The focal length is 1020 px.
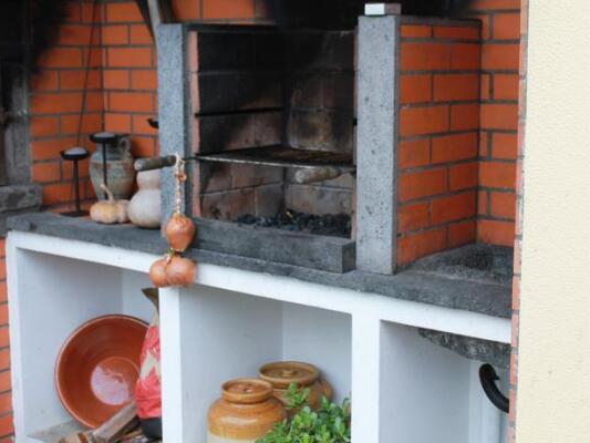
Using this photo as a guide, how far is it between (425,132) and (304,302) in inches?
24.7

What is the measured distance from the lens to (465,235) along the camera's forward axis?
3294mm

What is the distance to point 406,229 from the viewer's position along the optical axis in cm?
298

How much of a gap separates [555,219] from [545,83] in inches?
11.1

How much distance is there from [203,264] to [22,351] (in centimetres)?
115

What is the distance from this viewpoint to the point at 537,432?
2194 millimetres

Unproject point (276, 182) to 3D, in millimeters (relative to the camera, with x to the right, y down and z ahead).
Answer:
(-70, -146, 3779)

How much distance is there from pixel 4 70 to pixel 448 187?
193 centimetres

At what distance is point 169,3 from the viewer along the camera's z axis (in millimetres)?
3972

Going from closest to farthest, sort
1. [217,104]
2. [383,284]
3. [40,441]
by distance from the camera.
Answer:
1. [383,284]
2. [217,104]
3. [40,441]

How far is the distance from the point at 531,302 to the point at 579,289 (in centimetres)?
12

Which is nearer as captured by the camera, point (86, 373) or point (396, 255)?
point (396, 255)

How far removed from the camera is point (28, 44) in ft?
13.4

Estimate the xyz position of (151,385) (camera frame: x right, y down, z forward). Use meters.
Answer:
(-0.54, 0.61, 3.79)

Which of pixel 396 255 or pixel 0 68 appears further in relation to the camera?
pixel 0 68

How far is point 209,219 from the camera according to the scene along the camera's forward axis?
3473 millimetres

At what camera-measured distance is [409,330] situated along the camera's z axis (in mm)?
2998

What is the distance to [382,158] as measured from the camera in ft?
9.52

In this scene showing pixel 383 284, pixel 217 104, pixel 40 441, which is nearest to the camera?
pixel 383 284

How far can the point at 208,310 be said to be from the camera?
355cm

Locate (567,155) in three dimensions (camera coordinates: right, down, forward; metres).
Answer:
(0.56, -0.13, 2.07)

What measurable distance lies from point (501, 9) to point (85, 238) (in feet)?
5.49

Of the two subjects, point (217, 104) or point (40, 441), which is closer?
point (217, 104)
